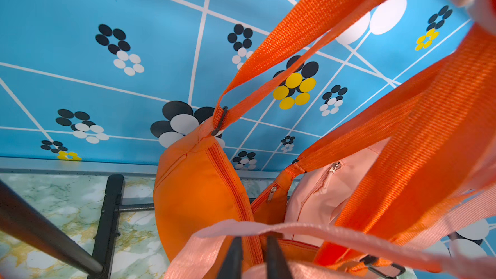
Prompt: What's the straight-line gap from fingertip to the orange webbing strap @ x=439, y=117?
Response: 10.8 centimeters

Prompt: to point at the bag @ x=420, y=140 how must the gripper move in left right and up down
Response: right 8.7 centimeters, up 4.4 centimeters

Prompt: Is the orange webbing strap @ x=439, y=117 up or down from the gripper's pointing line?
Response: up

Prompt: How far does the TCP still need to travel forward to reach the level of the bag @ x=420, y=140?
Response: 2.3 centimeters

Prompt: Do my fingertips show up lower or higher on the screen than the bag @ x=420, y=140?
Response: lower

